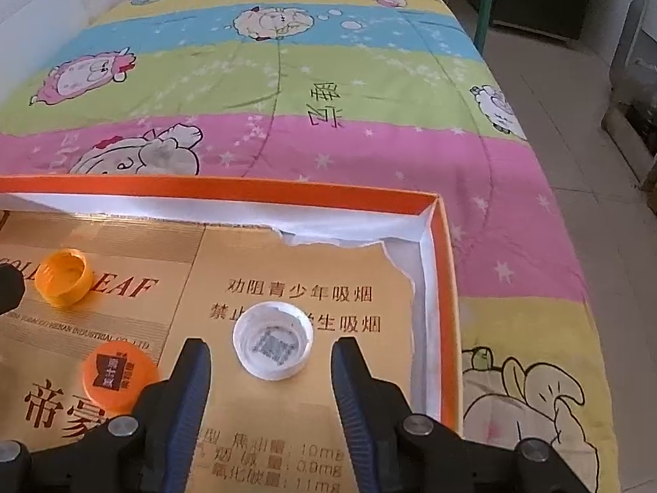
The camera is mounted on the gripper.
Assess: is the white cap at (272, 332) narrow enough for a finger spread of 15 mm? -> No.
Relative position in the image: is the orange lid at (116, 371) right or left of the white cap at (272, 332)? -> left
